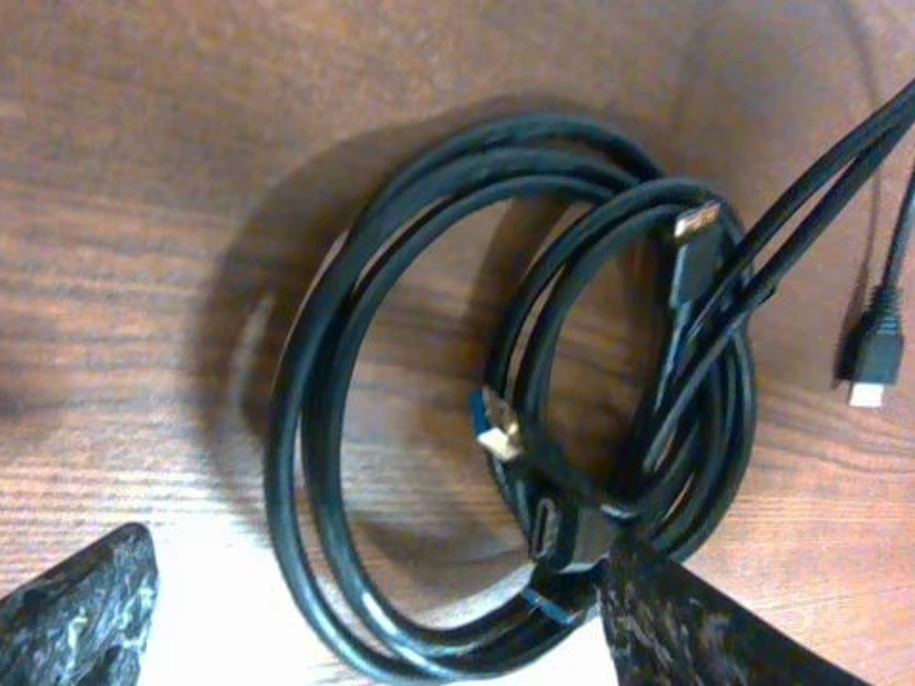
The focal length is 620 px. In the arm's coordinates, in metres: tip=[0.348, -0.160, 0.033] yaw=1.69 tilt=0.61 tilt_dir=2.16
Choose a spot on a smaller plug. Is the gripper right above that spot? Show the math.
Smaller plug: at (872, 359)
Where the gripper would land: (303, 489)
Error right in the image ≈ 0.267 m
Error up in the image ≈ -0.004 m
Image right, in the arm's axes = (cos(yaw), sin(yaw)) = (cos(1.69), sin(1.69)) = (-0.119, 0.993)
Image up, in the arm's axes = (-sin(yaw), cos(yaw)) = (-0.993, -0.119)
Move = error right × image right + error up × image up = 0.267 × (-0.119, 0.993) + (-0.004) × (-0.993, -0.119) = (-0.028, 0.266) m
Goal = tip + move = (0.348, -0.160) + (-0.028, 0.266) = (0.320, 0.106) m
Distance to move = √((-0.028)² + 0.266²) = 0.267 m
Lined up (within 0.02 m)? 0.267 ≥ 0.02, so no
